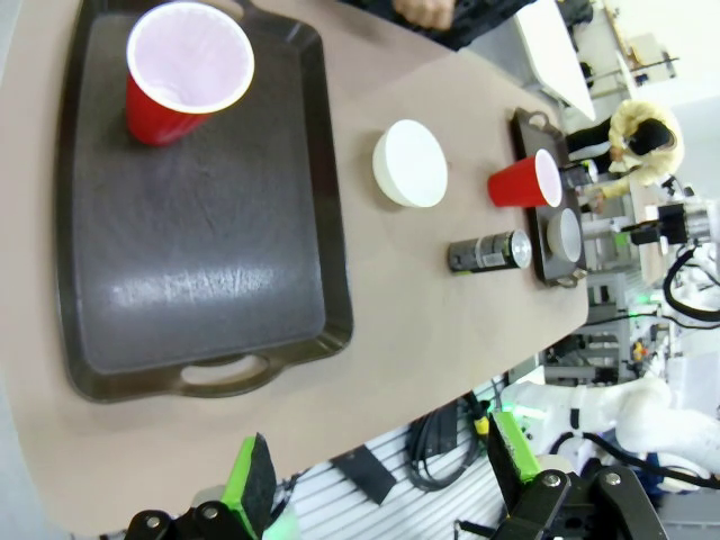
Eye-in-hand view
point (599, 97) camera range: 11.6 ft.
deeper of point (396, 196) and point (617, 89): Point (617, 89).
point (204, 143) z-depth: 1.2 ft.
